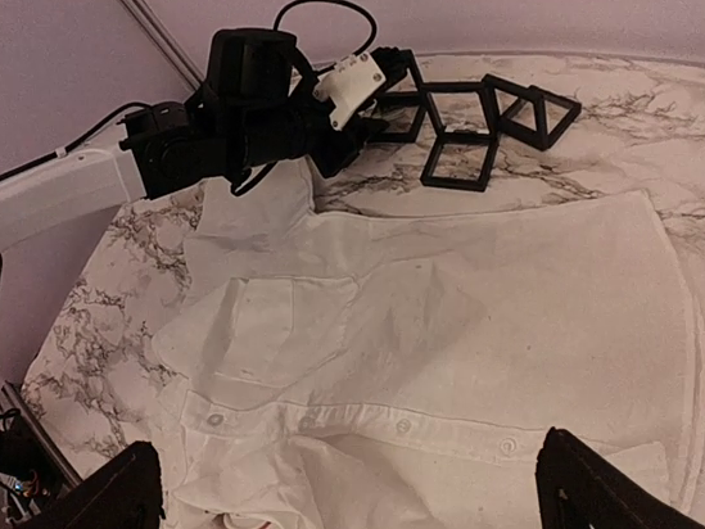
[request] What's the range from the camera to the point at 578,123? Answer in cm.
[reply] Estimated at 41.5 centimeters.
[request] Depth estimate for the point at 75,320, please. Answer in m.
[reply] Roughly 0.610 meters from the viewpoint.
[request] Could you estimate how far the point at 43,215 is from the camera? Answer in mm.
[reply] The camera is 303 millimeters from the point at 43,215.
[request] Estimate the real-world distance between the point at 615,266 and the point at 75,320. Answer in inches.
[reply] approx 28.6 inches
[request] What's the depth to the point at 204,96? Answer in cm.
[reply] Approximately 35.5 centimeters.
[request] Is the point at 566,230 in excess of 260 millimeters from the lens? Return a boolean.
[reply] True
